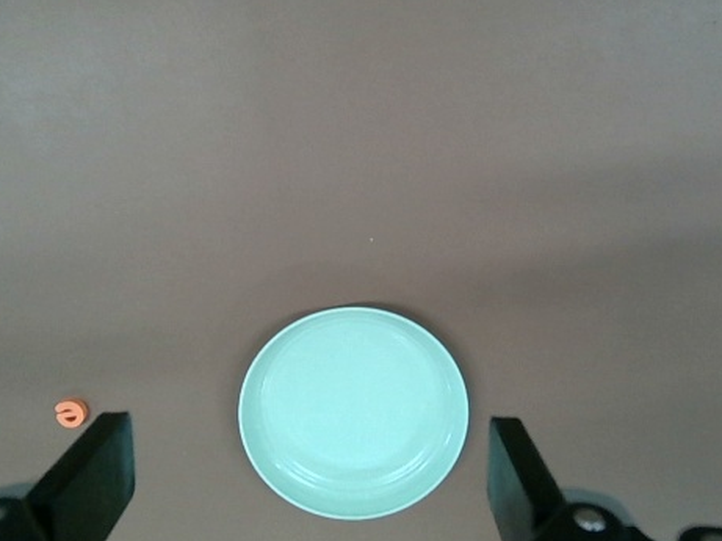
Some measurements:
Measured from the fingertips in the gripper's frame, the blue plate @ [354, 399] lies 1.3 centimeters to the right, 15.3 centimeters down and 36.3 centimeters forward.
